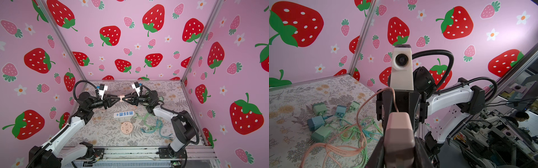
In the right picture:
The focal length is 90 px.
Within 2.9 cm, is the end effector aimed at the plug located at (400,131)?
yes
